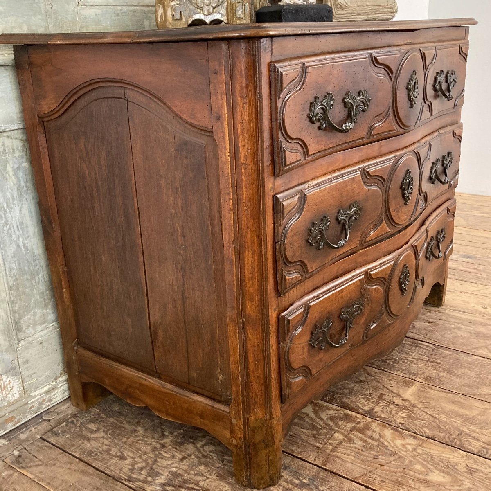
Who's farther from the camera here, the dark metal hardware at pixel (328, 104) or the bottom drawer at pixel (361, 302)?

The bottom drawer.

What's the camera depth reading for the middle drawer at pixel (360, 205)?

Approximately 2.05 meters.

Guess how far the chest's side panel at pixel (139, 204) is from the lens.

Approximately 1.97 meters.

Estimate how far from the lens the black rectangular object is.

Approximately 1.89 meters.

How far is the surface at (361, 224) from where the picture was taken?

Approximately 2.08 meters.

